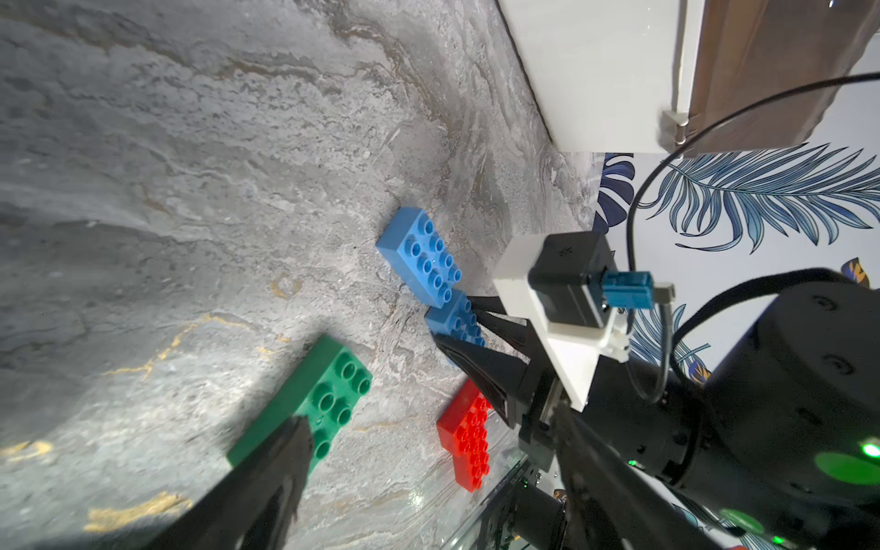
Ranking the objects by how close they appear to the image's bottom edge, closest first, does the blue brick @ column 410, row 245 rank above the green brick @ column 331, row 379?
No.
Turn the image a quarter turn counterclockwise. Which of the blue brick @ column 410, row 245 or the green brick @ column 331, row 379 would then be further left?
The blue brick.
